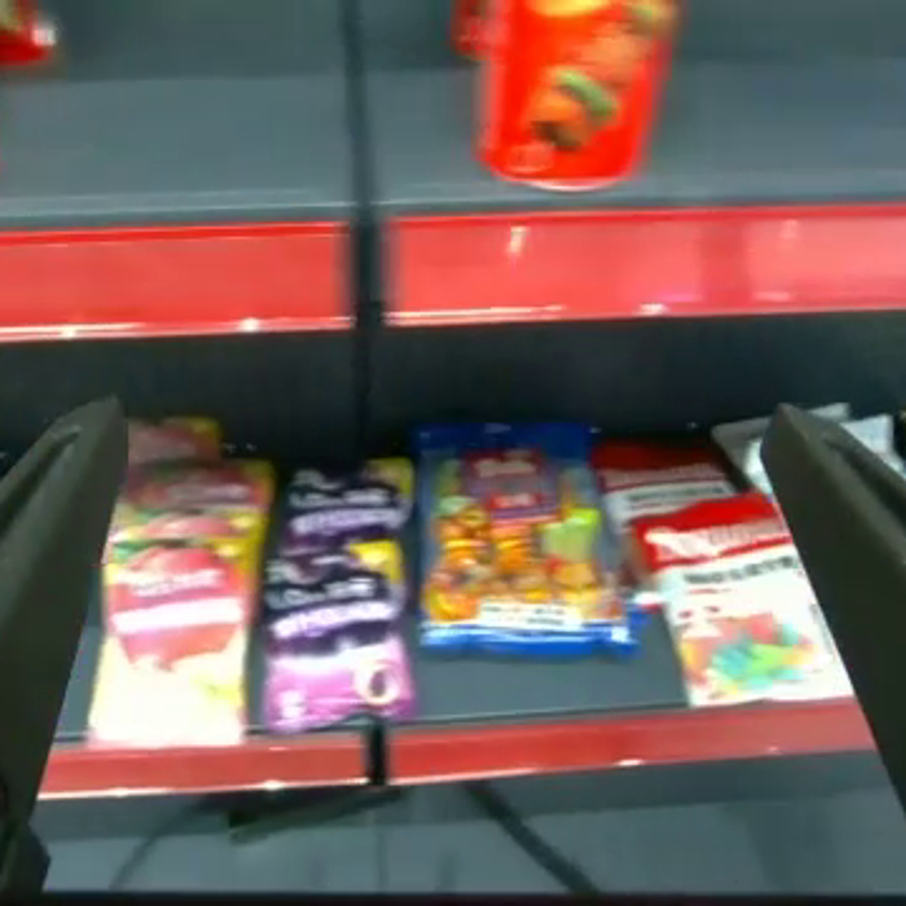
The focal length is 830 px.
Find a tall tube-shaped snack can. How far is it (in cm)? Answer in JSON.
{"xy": [577, 54], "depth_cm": 28.5}
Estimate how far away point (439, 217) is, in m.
0.309
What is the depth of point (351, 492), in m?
0.743
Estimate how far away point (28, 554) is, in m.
0.094
